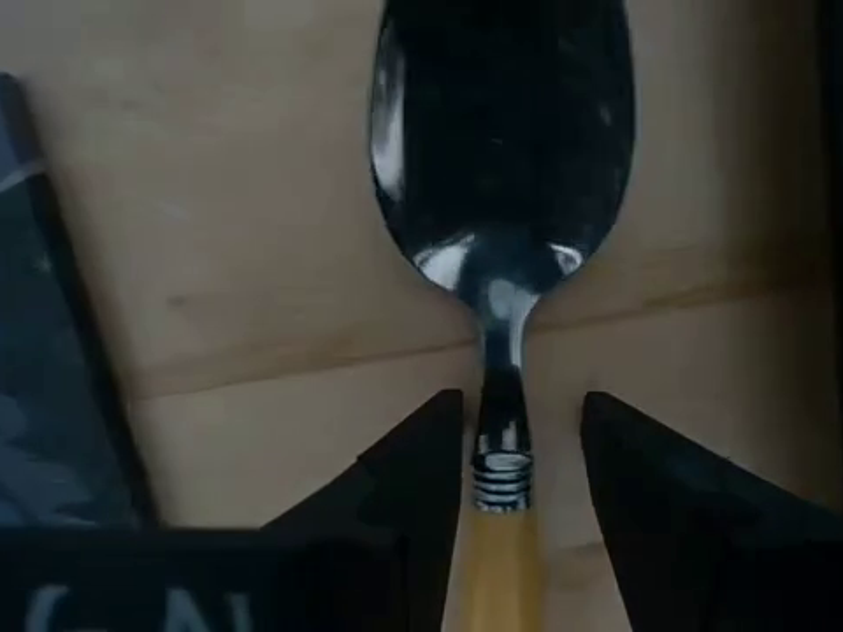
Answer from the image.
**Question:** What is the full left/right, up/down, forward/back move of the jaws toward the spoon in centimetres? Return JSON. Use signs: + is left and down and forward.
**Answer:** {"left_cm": 0.6, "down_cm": -6.1, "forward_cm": 0.2}

